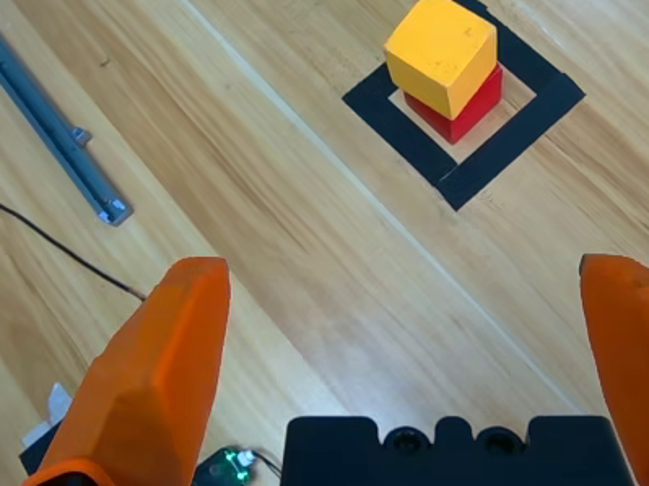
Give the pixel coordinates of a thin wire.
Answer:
[20, 216]

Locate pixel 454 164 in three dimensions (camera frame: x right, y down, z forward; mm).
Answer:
(76, -45, 366)

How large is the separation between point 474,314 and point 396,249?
0.057 metres

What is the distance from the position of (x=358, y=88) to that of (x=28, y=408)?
0.276 m

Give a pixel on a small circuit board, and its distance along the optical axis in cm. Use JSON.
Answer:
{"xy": [220, 478], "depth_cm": 34.3}

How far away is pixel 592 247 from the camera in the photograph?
1.103ft

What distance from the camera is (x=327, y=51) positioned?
1.323 feet

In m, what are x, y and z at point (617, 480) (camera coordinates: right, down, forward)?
(0.035, 0.029, 0.074)

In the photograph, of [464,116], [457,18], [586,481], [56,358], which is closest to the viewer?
[586,481]

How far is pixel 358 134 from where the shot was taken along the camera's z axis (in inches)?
15.15

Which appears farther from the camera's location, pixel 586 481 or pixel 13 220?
pixel 13 220

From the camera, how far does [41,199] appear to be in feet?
1.396

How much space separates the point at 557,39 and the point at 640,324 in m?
0.298

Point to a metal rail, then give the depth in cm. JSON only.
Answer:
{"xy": [15, 83], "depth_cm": 43.5}

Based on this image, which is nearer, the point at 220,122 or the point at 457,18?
the point at 457,18

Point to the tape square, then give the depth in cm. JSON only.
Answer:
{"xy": [531, 127], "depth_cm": 36.0}

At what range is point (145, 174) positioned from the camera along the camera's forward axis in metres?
0.412

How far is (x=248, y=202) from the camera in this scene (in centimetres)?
39.1

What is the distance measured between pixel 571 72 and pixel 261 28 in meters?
0.198

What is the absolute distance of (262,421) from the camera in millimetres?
357

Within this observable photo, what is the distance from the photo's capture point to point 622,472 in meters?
0.075
